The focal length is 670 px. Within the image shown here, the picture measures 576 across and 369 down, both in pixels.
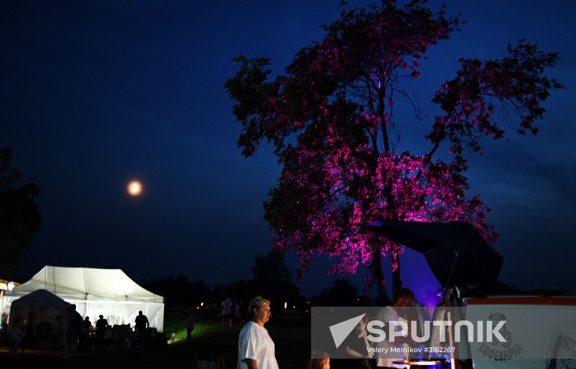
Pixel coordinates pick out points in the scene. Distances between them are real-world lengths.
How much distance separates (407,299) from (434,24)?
1154 cm

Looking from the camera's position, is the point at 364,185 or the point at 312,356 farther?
the point at 364,185

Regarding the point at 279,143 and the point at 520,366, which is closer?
the point at 520,366

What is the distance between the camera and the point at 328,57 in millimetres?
18908

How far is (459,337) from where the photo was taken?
756 cm

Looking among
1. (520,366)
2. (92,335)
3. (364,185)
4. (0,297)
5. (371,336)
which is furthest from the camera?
(0,297)

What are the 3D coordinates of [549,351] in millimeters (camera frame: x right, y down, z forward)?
(2857, 1828, 7289)

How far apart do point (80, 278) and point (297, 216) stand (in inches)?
690

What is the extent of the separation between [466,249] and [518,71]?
36.9 feet

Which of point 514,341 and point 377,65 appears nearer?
point 514,341

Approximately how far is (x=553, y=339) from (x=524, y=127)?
12.5m

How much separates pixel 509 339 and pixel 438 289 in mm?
7639

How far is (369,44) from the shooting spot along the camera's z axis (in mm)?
18929

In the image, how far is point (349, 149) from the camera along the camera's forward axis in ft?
59.1

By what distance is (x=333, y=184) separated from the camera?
1847cm

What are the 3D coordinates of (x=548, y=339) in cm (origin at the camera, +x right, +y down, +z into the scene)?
(285, 169, 731)

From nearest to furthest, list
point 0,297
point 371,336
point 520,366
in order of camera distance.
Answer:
point 520,366 → point 371,336 → point 0,297

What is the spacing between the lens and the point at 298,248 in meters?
19.2

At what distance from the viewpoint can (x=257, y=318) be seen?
7.14 meters

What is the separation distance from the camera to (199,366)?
897 centimetres

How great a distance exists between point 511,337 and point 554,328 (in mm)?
467

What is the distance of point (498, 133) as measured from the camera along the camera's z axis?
1851 cm

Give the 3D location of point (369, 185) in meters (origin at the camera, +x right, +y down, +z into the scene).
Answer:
(2.19, 0.03, 18.00)
